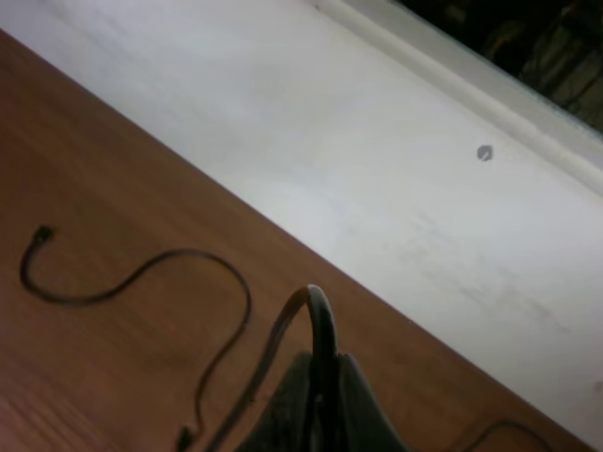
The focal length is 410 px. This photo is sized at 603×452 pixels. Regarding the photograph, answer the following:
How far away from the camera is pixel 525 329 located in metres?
0.57

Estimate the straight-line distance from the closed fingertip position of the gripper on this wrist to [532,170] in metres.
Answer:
0.42

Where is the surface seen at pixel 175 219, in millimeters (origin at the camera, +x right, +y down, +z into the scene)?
(-202, -11, 670)

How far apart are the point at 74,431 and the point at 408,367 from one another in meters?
0.46

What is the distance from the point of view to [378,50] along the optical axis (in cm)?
43.4

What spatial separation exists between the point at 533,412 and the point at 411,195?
448mm

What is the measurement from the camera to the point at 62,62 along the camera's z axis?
2.494ft

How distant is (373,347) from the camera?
642 millimetres

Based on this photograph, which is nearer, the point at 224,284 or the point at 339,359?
the point at 339,359

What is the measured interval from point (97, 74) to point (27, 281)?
37.7 cm

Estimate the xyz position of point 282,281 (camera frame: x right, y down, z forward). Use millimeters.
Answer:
(-30, 90, 661)

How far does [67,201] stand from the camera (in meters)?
0.63

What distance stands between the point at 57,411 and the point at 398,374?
1.498ft

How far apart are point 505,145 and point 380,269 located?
0.29 m

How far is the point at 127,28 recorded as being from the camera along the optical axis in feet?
2.01

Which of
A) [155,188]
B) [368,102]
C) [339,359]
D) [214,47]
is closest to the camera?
[339,359]

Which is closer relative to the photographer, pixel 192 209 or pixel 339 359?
pixel 339 359

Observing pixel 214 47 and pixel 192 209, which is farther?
pixel 192 209

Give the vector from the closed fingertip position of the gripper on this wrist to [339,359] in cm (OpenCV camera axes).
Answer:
(0.2, -0.6, -0.8)

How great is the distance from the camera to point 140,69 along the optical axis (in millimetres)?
657

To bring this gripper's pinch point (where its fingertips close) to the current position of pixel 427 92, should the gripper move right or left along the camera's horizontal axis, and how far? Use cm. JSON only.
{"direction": "right", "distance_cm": 13.1}

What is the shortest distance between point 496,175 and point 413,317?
0.32m

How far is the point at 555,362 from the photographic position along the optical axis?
0.57 metres

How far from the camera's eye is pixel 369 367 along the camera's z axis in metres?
0.62

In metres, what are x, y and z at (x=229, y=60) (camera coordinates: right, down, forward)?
(-0.095, -0.221, 0.550)

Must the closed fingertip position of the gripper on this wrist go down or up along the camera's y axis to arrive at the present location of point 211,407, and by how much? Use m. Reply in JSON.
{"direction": "down", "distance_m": 0.199}

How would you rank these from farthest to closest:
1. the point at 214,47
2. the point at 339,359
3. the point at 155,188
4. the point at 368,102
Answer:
1. the point at 155,188
2. the point at 214,47
3. the point at 368,102
4. the point at 339,359
